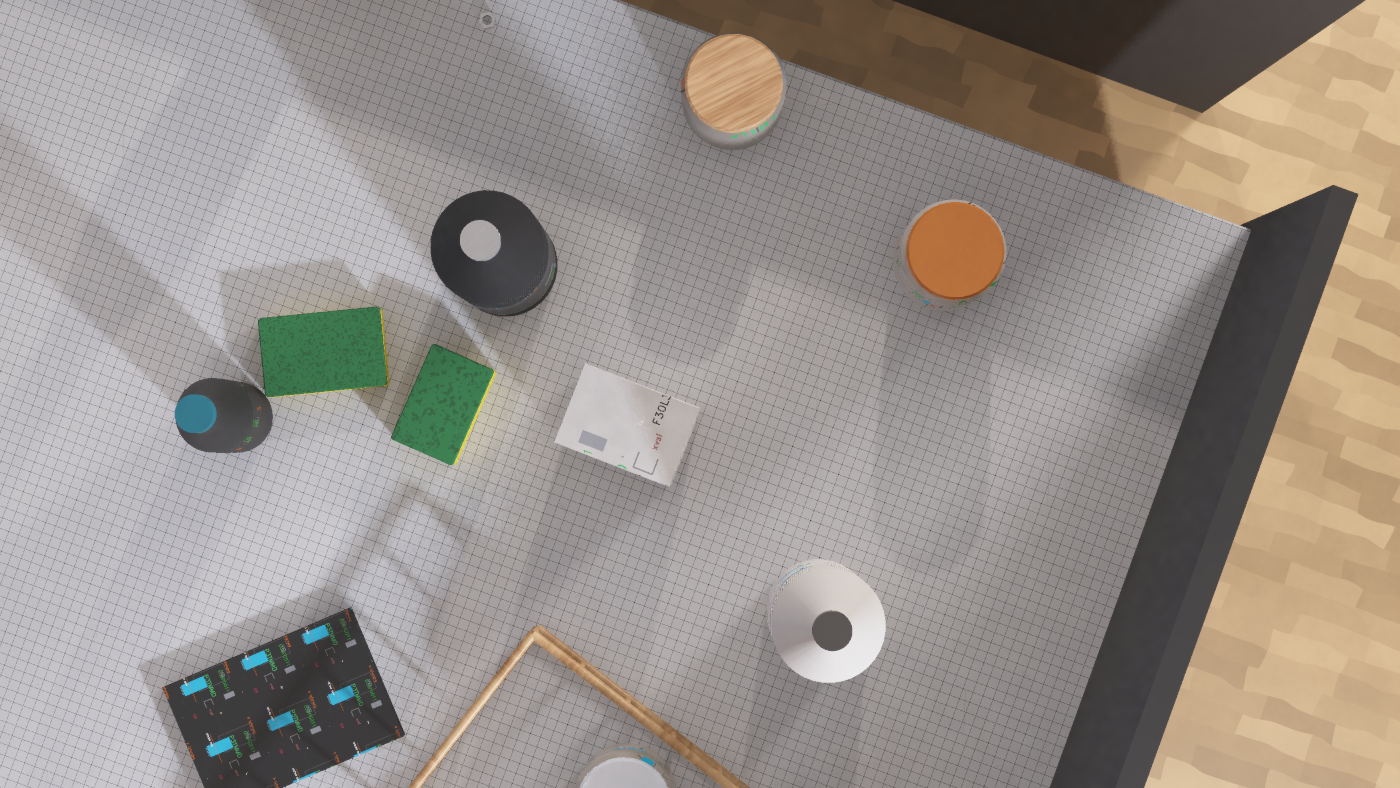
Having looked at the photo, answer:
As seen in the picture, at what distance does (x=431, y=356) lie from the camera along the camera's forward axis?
8.774ft

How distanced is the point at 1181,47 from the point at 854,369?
2.268 ft

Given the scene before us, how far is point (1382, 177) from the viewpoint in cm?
356.3

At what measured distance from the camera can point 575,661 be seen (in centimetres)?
262.1

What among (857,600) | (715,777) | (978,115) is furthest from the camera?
(978,115)

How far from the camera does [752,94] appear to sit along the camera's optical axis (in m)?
2.587

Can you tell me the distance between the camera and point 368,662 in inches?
105.99

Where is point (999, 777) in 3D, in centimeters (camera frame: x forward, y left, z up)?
(270.5, -25.3, -32.3)

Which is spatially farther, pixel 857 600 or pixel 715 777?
pixel 715 777

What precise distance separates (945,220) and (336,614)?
24.00 inches

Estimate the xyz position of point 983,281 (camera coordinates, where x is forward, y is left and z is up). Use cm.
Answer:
(257.5, -22.8, 9.0)

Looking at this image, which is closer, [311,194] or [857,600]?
[857,600]

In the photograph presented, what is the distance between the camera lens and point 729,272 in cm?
271.3

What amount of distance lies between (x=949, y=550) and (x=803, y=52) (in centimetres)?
100.5

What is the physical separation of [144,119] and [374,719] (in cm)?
54.3

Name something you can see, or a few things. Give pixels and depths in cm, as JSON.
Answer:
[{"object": "bottle", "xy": [493, 253], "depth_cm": 240.2}]

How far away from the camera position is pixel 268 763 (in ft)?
8.828

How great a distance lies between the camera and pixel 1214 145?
3.565m
